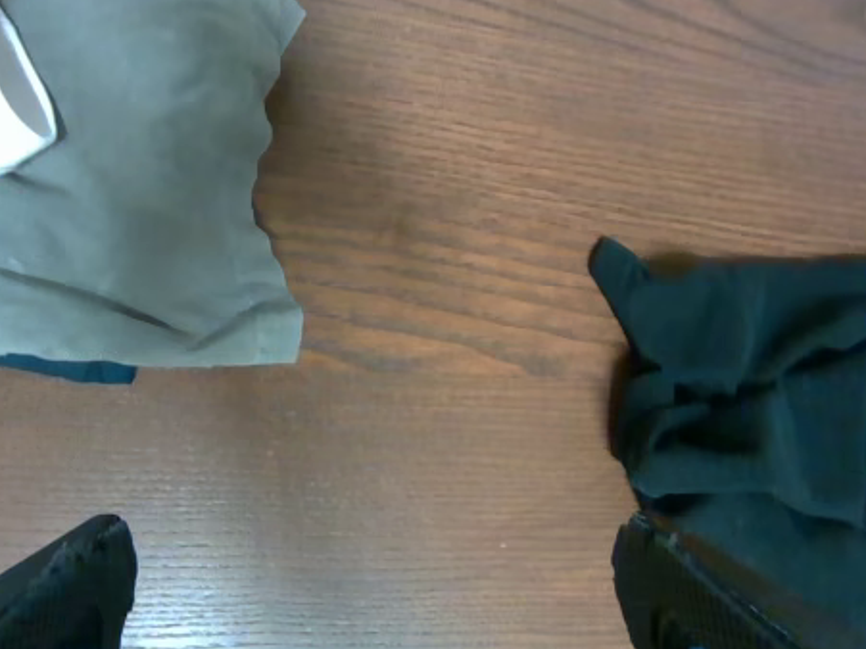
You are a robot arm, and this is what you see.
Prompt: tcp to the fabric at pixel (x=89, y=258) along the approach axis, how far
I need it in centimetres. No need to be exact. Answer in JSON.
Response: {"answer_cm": 12}

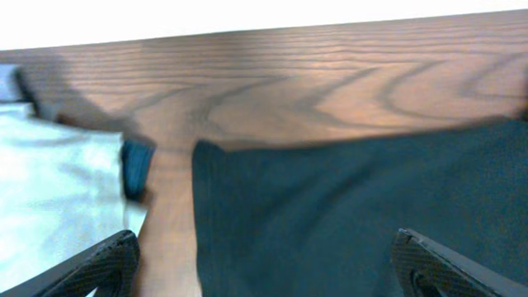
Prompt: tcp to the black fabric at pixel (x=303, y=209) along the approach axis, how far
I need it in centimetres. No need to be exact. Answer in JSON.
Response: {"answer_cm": 14}

